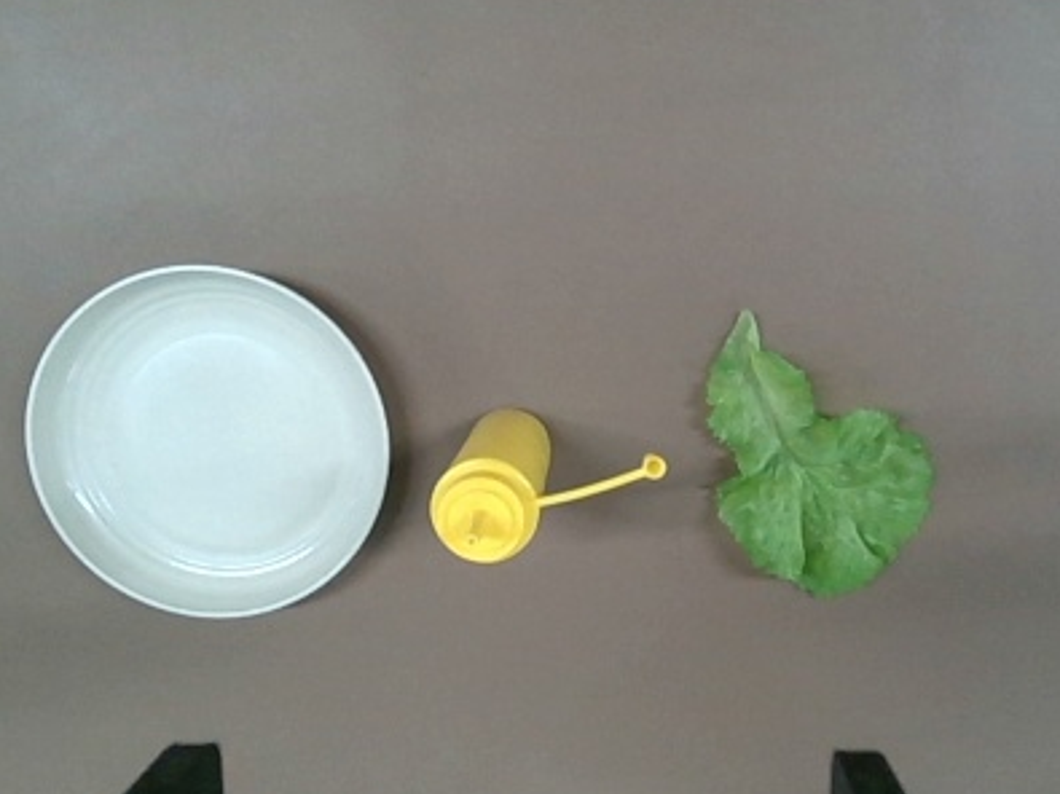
Operator: Does the yellow squeeze bottle at (x=487, y=500) sit sideways between the leaf at (x=827, y=494) and the image's left edge?
Robot: yes
Operator: Tapping the yellow squeeze bottle at (x=487, y=500) on its right side as the camera sees it: will that move the yellow squeeze bottle at (x=487, y=500) away from the leaf at (x=827, y=494)?
Robot: yes
Operator: Which side of the photo is the plate at (x=207, y=433) not on, left or right?
Robot: right
Operator: Starting from the middle of the photo, should the arm slide left or right to touch the plate at (x=207, y=433)?
Robot: left
